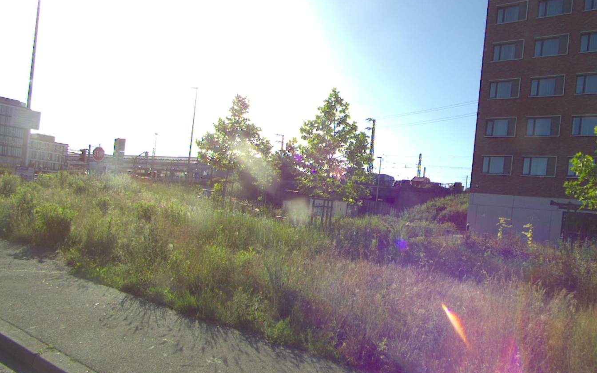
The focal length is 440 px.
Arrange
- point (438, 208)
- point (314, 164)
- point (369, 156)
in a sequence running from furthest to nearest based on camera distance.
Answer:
point (438, 208) → point (369, 156) → point (314, 164)

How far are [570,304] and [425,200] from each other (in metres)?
50.5

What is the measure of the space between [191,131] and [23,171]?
15221 millimetres

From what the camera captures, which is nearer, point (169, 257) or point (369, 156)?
point (169, 257)

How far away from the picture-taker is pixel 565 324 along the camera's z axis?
4585mm

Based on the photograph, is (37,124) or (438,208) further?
(438,208)

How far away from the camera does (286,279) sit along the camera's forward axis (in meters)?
6.09

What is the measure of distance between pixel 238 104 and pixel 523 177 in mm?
22496

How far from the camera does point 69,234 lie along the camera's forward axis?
9.23 meters

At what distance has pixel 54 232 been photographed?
919 centimetres

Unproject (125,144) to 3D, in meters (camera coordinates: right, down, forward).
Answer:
(-16.83, -3.94, 45.90)

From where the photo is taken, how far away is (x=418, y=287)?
6.85 meters

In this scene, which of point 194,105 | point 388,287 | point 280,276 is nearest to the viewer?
point 280,276

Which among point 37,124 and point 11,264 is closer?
point 11,264

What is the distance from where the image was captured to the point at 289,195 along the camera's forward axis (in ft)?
235

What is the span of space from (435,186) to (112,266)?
51.4 meters

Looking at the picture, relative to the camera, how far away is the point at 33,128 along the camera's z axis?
2003cm

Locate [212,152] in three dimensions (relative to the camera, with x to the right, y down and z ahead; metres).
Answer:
(-4.77, -1.79, 25.71)

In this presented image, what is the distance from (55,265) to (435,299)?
596 cm

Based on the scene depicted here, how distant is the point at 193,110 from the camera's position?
34384 millimetres

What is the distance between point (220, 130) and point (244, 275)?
1880cm

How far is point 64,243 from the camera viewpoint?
8.83 meters

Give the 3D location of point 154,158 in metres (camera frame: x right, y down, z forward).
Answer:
(-18.99, -3.47, 61.65)
